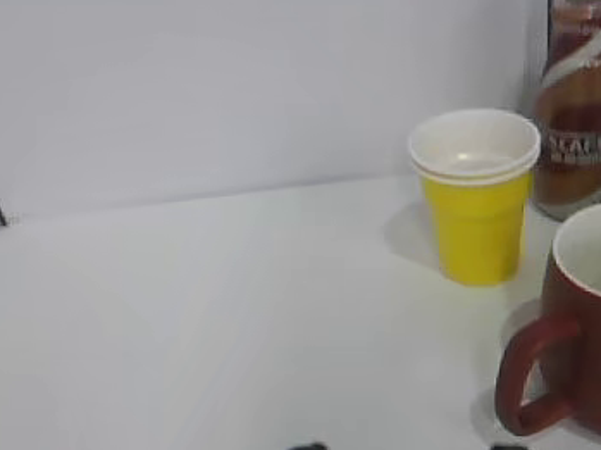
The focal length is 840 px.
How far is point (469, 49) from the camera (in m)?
0.558
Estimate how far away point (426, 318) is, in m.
0.476
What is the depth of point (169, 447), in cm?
41.6
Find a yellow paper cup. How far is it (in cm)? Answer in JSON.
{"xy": [481, 180], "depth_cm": 43.9}
